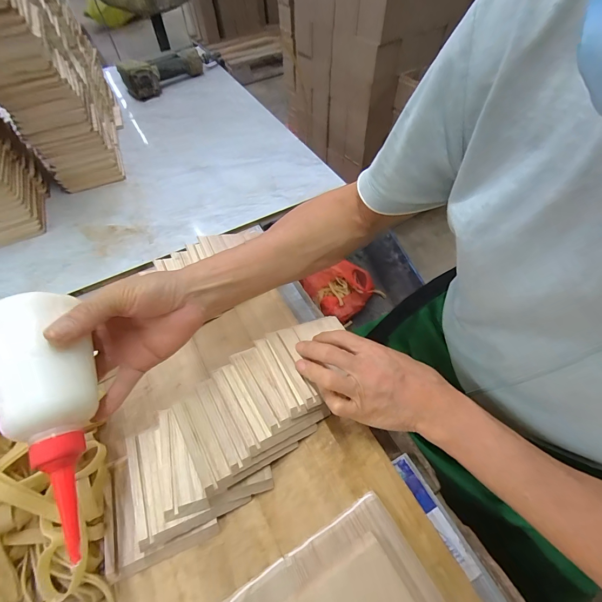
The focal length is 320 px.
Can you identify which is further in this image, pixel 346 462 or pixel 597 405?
pixel 346 462

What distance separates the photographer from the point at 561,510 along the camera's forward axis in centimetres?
22.9

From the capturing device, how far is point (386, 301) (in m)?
1.230

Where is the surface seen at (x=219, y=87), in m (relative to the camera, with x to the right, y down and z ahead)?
(-0.207, -0.543, 0.814)

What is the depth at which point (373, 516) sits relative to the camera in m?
0.278

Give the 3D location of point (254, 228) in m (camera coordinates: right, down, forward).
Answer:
(-0.074, -0.115, 0.510)

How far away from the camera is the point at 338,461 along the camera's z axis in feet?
1.024

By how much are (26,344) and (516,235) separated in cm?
33.3

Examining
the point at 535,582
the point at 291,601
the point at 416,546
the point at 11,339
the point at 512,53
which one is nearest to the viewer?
the point at 512,53

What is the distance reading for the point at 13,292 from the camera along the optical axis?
44.9 cm

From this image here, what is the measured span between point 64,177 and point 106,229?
0.145 meters

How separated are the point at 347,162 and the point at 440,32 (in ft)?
1.881

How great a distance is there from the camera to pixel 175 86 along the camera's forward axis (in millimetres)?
826

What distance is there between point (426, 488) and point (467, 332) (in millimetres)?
155

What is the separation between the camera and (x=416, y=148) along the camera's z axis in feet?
0.865

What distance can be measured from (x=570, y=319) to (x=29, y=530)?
0.449 meters

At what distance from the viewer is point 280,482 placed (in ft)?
0.994

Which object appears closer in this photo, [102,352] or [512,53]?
[512,53]

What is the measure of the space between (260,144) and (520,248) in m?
0.562

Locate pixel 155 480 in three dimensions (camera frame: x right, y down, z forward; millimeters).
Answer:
(-131, 162, 289)

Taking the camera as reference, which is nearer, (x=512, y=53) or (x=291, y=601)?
(x=512, y=53)

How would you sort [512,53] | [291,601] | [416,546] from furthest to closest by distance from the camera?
1. [416,546]
2. [291,601]
3. [512,53]

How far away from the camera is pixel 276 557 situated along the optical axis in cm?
27.1
